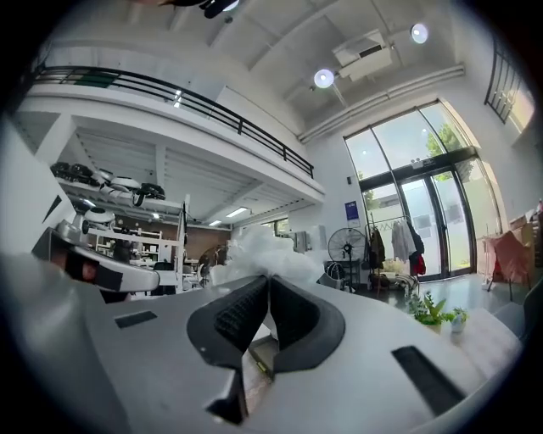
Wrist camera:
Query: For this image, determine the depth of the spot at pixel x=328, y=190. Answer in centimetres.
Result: Close to 353.9 centimetres.
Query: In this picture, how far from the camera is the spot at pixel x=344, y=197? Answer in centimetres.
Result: Around 318.7 centimetres.
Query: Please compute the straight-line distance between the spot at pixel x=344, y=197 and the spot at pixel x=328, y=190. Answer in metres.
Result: Close to 0.513 metres.
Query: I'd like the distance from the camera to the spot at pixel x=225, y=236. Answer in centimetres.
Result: Roughly 695.9 centimetres.
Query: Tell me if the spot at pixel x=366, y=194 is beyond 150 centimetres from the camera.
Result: yes
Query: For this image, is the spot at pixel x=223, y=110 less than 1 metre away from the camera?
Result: no
